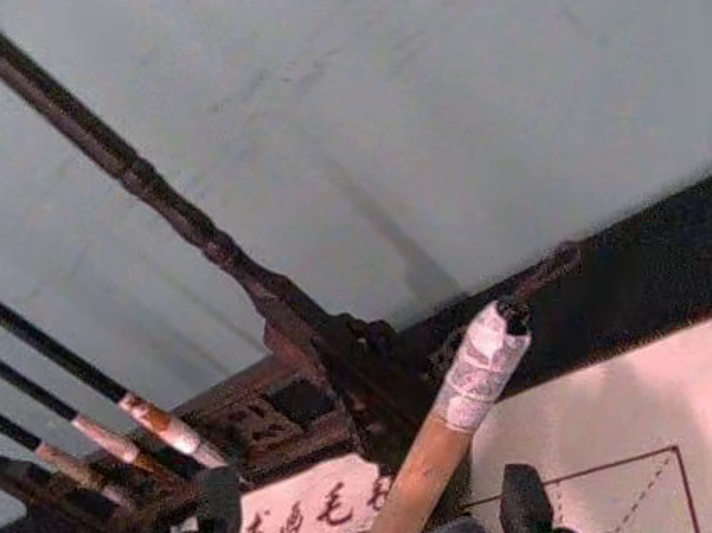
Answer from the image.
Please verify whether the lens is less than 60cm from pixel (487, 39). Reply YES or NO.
YES
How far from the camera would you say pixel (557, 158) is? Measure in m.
0.348m
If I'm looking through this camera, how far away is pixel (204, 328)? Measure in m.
0.477m
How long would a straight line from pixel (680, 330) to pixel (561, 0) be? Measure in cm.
15.3cm
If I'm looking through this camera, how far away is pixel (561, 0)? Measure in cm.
29.6cm
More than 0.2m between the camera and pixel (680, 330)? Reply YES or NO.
YES
